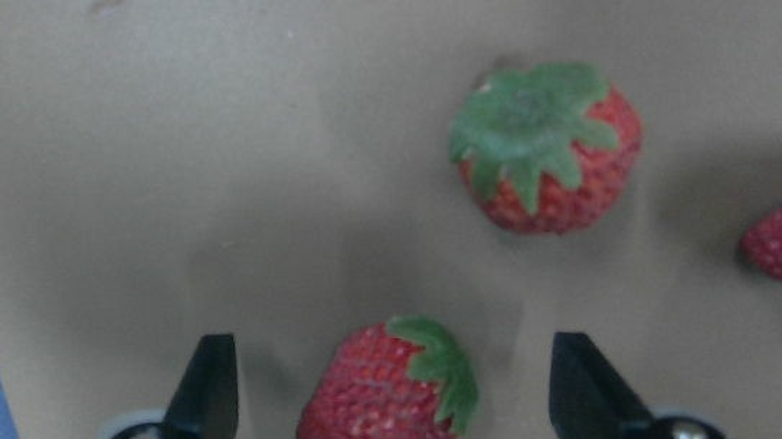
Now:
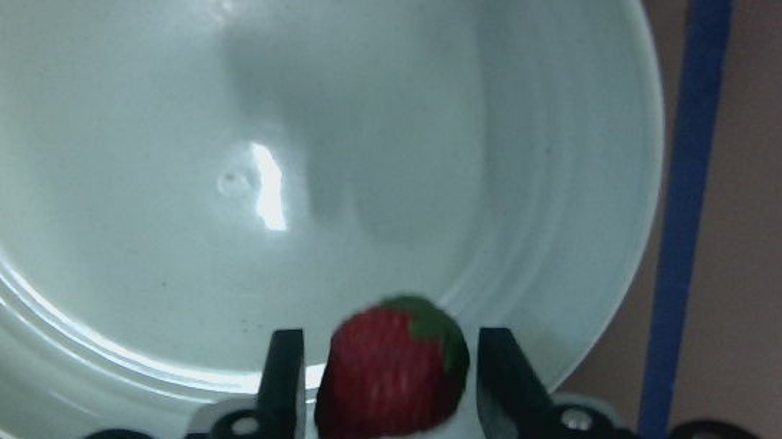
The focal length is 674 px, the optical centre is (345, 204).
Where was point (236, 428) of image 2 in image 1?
on the gripper
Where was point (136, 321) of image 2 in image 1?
out of view
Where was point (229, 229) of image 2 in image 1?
out of view
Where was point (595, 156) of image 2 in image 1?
out of view
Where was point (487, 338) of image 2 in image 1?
on the gripper
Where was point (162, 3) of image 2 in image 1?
out of view
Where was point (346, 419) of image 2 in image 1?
moved
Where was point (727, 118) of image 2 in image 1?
out of view
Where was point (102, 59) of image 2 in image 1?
out of view
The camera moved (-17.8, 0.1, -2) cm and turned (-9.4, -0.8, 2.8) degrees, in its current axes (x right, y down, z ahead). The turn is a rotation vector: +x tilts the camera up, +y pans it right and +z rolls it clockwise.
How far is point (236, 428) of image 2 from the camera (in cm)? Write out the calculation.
Match in image 1: it moves with the camera, so can't triangulate
Depth by eye ≈ 11.0 cm
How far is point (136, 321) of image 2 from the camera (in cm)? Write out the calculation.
Match in image 1: out of view, so can't triangulate
Depth by eye ≈ 19.6 cm
